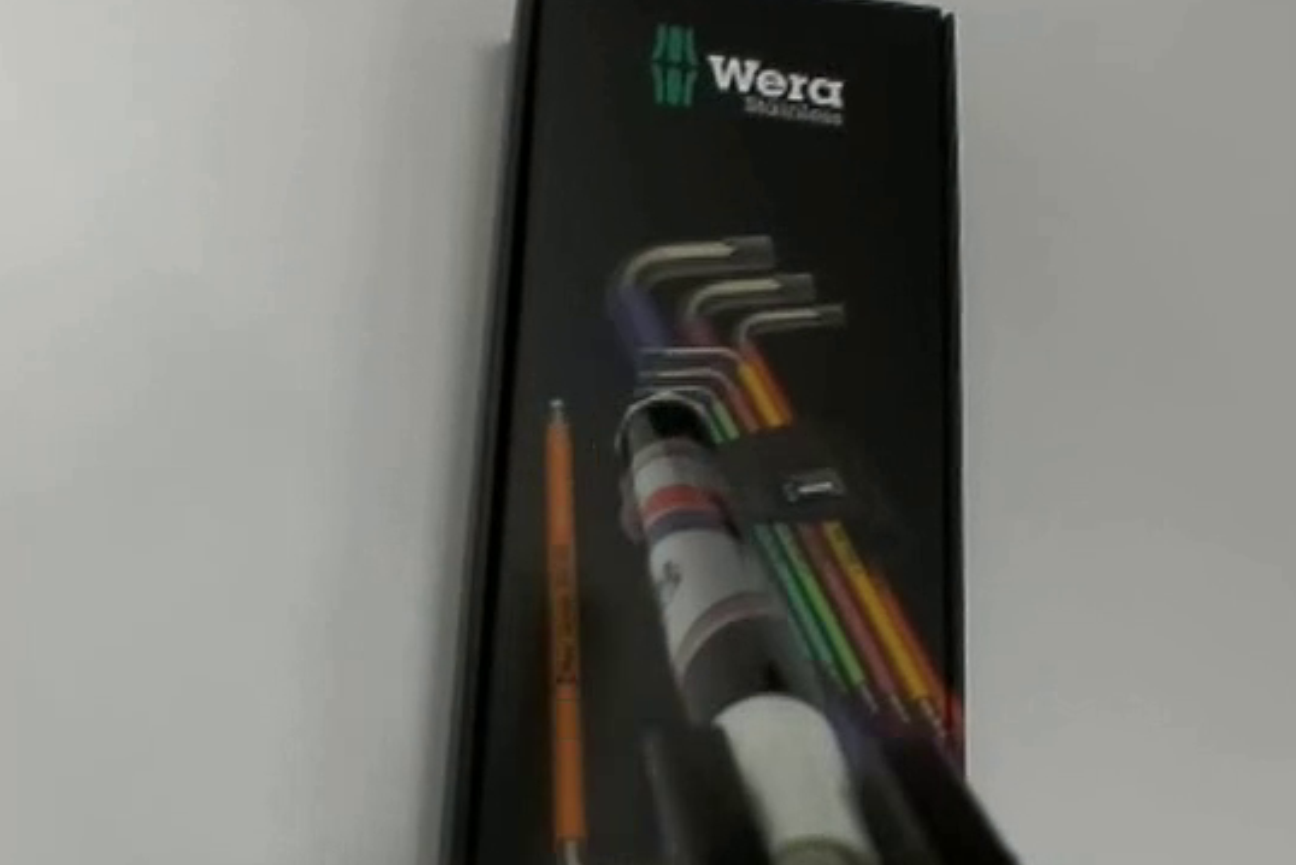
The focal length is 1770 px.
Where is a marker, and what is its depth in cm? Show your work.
Pixel: (740, 685)
Edge pixels: (685, 699), (793, 653)
Span in pixels = sqrt((793 - 685)^2 + (699 - 653)^2) = 117 px
Actual span ≈ 1.3 cm
Depth = focal length * actual span / span in pixels = 1770 * 1.3 / 117 = 19.7 cm
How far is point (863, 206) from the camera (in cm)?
37.2
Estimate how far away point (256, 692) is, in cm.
35.4
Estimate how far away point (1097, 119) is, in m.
0.429
